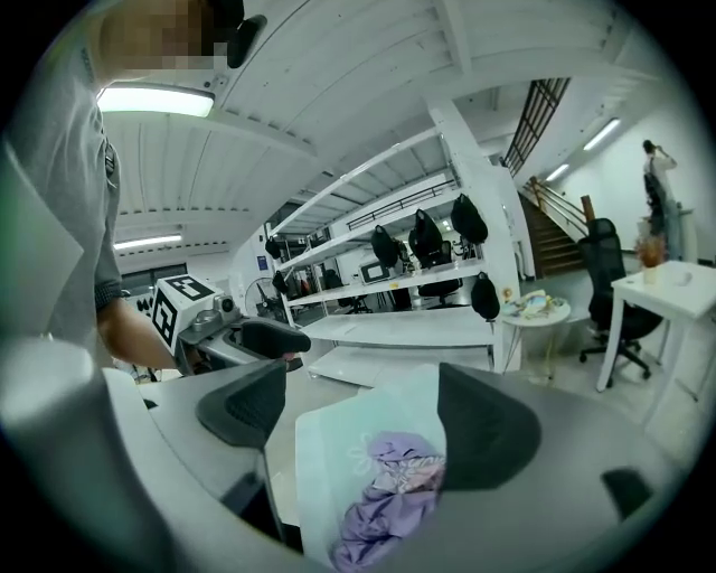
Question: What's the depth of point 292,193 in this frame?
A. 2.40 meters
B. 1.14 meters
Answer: A. 2.40 meters

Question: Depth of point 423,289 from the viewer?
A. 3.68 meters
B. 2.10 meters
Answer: B. 2.10 meters

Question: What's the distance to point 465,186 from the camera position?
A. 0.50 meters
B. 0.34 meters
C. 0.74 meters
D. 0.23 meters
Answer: C. 0.74 meters

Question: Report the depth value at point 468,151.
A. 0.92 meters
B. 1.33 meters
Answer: A. 0.92 meters

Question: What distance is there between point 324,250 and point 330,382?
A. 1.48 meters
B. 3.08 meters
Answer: A. 1.48 meters

